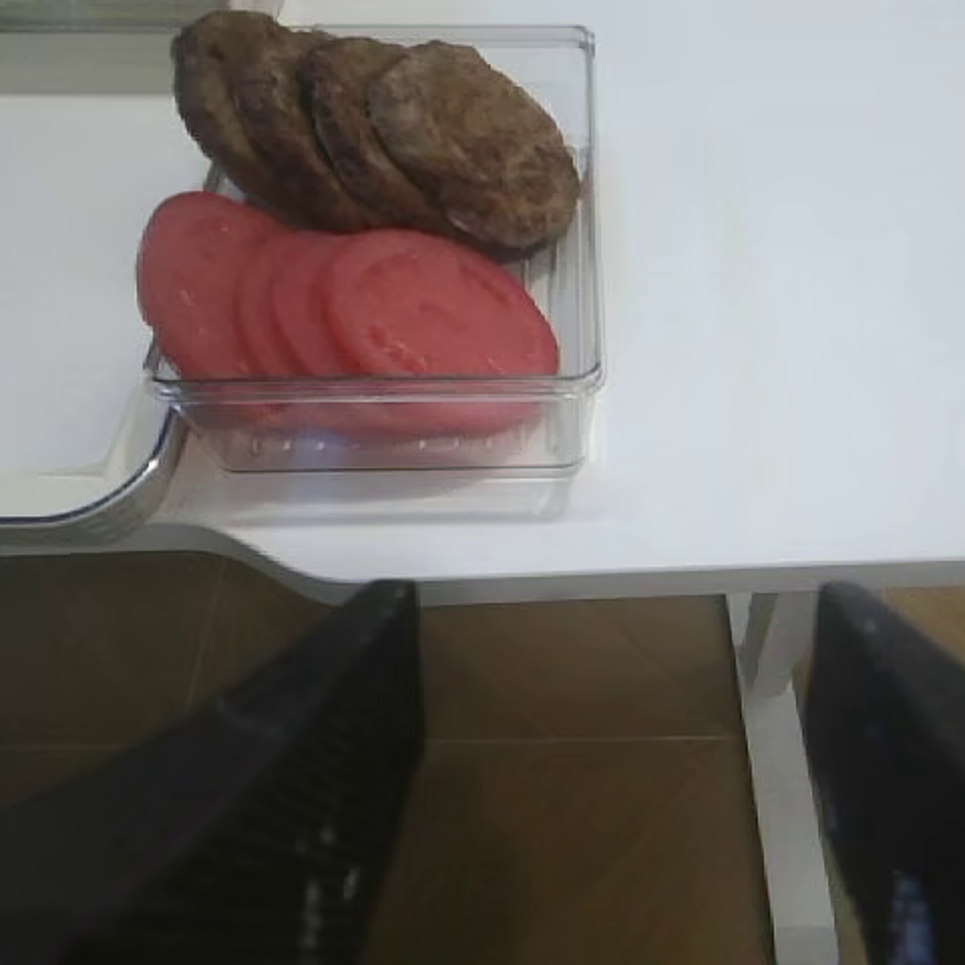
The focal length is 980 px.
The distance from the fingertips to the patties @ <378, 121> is 26.1 cm.
